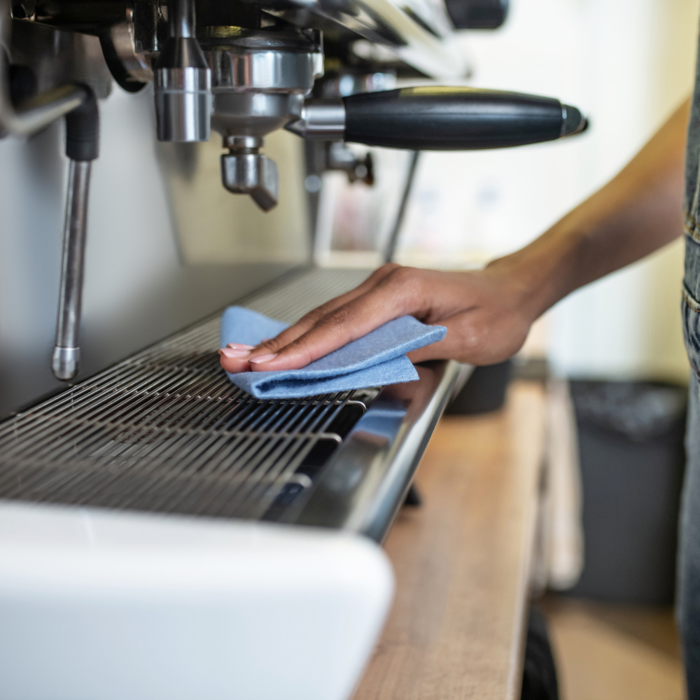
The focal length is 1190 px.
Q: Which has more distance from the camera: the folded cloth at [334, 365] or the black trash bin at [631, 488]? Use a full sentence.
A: In terms of distance to the camera, between the black trash bin at [631, 488] and the folded cloth at [334, 365] the larger belongs to the black trash bin.
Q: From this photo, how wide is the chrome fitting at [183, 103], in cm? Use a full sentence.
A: From the image, the width of the chrome fitting at [183, 103] is estimated at 3 cm.
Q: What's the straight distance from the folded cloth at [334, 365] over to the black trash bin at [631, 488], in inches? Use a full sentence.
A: A string stretched from the folded cloth at [334, 365] to the black trash bin at [631, 488] would measure 56 in.
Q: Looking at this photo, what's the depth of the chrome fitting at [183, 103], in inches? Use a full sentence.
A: In this image, the depth of the chrome fitting at [183, 103] is roughly 25 in.
